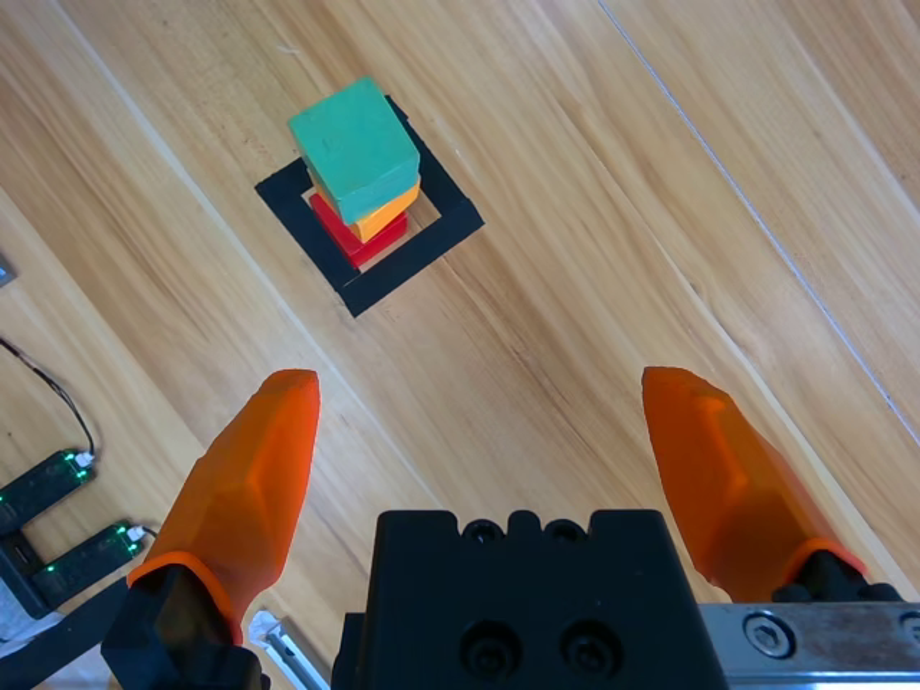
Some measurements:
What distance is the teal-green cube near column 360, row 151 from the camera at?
Seen from the camera, the teal-green cube near column 360, row 151 lies at a depth of 23.4cm.
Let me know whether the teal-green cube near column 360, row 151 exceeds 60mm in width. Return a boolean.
False
